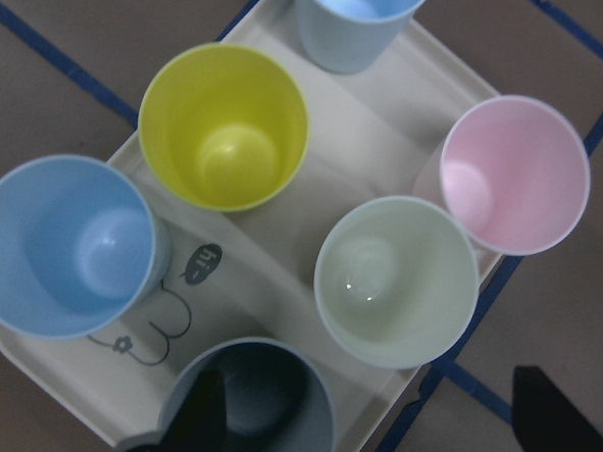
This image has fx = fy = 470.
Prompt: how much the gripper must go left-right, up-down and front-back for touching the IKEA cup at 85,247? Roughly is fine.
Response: Go 6 in left, 1 in up and 5 in forward.

